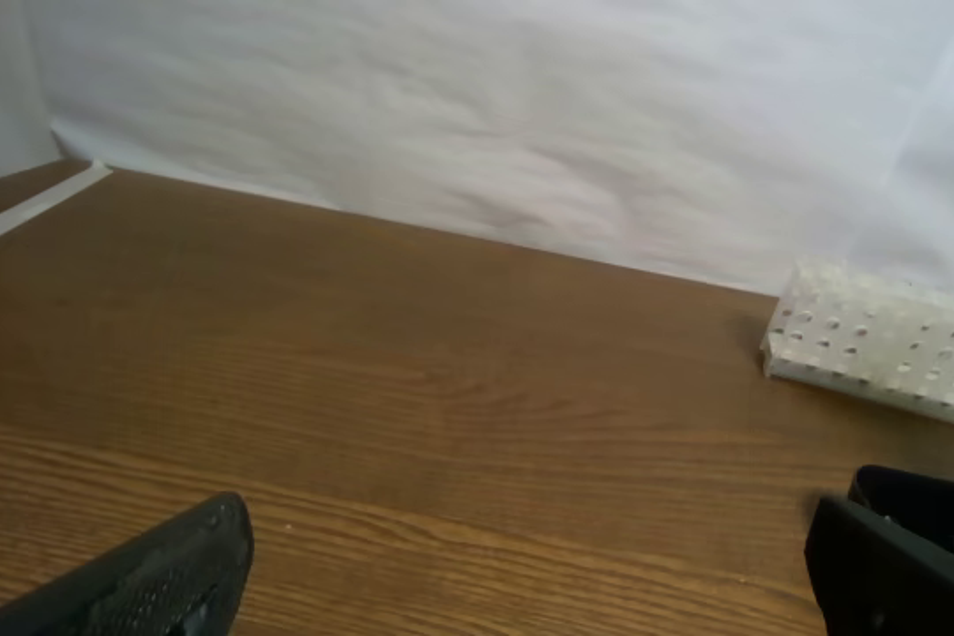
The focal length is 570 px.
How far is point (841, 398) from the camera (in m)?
0.480
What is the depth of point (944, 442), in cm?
45.0
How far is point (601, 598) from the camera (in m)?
0.284
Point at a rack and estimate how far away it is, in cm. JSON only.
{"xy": [891, 345], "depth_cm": 45.2}
